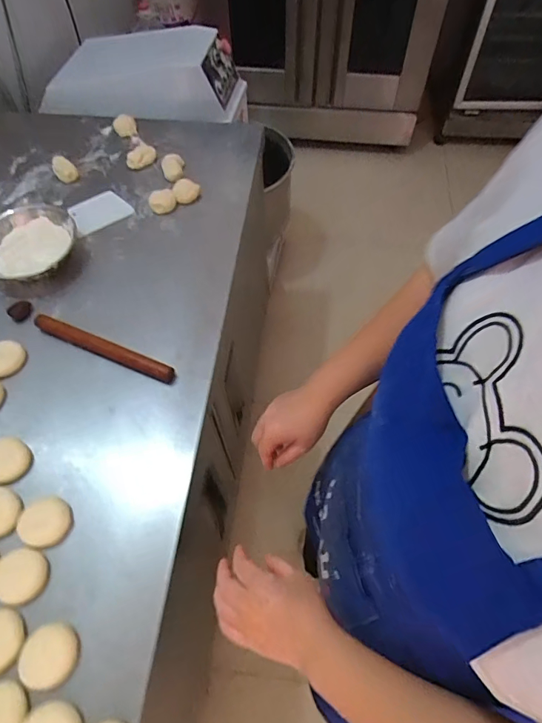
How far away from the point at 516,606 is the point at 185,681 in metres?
1.126

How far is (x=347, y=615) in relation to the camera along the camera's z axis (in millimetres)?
469

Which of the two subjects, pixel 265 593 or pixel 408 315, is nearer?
pixel 265 593

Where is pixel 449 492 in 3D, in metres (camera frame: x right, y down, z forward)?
(0.100, 0.074, 0.247)

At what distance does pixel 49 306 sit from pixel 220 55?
87.4 cm

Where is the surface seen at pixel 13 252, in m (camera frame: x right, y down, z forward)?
(-0.509, -0.216, 0.867)

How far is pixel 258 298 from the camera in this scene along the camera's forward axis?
186.1 centimetres

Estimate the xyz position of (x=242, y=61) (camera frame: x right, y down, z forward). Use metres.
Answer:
(-0.116, -1.217, 1.777)

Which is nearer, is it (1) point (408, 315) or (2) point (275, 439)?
(1) point (408, 315)

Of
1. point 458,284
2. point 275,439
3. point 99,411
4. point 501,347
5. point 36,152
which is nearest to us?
point 501,347

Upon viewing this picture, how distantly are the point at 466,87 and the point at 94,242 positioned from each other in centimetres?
200.5

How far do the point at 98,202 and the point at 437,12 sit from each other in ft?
5.524

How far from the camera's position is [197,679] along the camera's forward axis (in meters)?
1.065

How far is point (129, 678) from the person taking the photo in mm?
537

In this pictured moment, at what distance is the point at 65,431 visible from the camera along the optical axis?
0.699 metres

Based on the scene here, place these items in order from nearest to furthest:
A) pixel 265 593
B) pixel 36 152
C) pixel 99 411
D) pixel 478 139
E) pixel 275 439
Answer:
pixel 265 593 → pixel 275 439 → pixel 99 411 → pixel 36 152 → pixel 478 139

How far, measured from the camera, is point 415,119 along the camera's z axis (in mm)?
2113

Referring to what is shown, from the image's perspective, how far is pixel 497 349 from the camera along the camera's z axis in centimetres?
24.7

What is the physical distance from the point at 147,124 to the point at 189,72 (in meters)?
0.172

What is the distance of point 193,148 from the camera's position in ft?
3.385

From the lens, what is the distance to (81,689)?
20.66 inches

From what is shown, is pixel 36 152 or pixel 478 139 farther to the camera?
pixel 478 139

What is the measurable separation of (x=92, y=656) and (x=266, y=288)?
1.456m
